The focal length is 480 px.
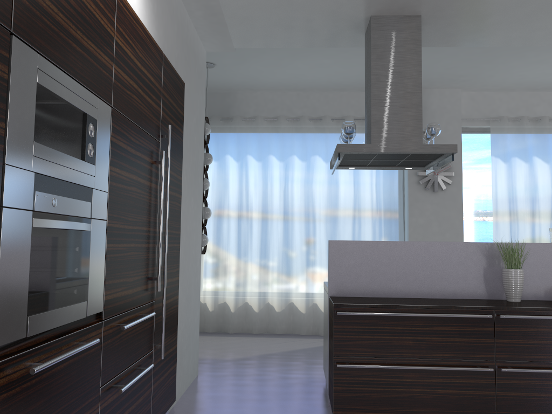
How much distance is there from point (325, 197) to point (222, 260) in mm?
1728

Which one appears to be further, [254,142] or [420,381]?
[254,142]

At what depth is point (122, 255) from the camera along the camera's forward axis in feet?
7.96

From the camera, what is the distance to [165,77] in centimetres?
316

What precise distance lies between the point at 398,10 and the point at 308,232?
11.5 feet

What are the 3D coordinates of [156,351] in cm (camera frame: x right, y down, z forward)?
(-76, 91, 302)

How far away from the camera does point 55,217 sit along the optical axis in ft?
5.75

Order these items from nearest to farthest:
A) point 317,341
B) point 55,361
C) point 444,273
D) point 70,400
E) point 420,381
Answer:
point 55,361 < point 70,400 < point 420,381 < point 444,273 < point 317,341

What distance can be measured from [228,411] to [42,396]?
217 centimetres

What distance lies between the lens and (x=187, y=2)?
12.7ft

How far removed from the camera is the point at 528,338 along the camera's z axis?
3257mm

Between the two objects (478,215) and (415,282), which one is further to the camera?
(478,215)

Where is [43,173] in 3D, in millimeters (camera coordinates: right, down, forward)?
(-811, -116, 1670)

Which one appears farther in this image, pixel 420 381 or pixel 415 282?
pixel 415 282

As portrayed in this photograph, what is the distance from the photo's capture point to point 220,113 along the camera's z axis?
7065mm

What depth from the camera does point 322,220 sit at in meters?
6.77

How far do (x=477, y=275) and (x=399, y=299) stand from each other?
690 mm

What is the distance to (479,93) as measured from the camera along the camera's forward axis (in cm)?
691

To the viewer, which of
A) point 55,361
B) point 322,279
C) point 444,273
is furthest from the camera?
point 322,279

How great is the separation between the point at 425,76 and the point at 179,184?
414 cm

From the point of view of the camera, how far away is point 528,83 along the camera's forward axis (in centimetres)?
652

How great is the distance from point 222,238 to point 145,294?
408 centimetres

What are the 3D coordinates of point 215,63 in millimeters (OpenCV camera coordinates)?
(-757, -1787, 5969)
